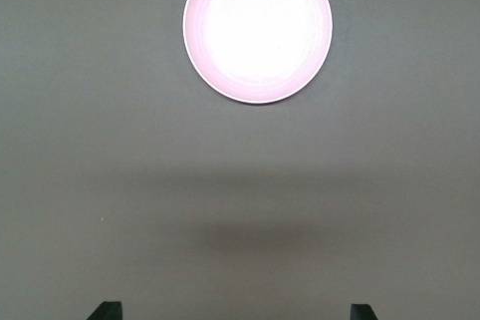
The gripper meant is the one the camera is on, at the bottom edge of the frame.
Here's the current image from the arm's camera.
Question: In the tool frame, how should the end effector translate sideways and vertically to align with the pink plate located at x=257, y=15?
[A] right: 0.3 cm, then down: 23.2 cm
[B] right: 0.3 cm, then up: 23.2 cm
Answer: B

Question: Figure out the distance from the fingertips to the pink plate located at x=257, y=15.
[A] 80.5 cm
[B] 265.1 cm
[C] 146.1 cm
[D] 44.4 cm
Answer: D

